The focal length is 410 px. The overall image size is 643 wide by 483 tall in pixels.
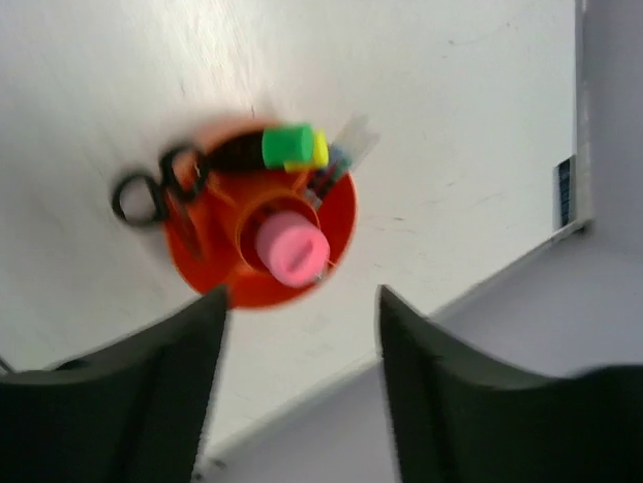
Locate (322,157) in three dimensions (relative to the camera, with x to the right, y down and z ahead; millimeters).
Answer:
(0, -59, 289)

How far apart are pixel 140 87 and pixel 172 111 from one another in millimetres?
29

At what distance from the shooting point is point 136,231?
0.36m

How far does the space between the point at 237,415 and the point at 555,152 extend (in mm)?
528

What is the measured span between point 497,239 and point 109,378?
558mm

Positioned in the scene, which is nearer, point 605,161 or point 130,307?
point 130,307

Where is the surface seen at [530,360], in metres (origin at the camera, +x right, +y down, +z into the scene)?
(0.269, 0.153, 0.515)

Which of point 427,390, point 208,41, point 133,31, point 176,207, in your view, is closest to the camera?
point 427,390

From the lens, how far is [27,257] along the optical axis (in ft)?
1.09

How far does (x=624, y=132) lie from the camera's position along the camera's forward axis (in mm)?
534

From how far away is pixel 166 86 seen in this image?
0.33 meters

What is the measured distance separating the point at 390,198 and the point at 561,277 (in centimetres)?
34.0

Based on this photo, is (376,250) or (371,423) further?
(371,423)

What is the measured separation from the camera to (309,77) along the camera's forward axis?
376 mm

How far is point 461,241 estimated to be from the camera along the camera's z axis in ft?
1.72

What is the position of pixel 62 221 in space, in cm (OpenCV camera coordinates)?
(-21.6, -1.6, 33.4)

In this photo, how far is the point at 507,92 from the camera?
471 mm

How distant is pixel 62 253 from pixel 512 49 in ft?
1.65

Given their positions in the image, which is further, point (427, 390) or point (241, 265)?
point (241, 265)

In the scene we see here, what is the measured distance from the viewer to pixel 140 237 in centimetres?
36.3

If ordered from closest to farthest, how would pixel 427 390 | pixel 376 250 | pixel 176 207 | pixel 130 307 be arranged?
pixel 427 390
pixel 176 207
pixel 130 307
pixel 376 250

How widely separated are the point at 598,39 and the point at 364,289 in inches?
16.68

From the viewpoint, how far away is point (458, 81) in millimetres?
440
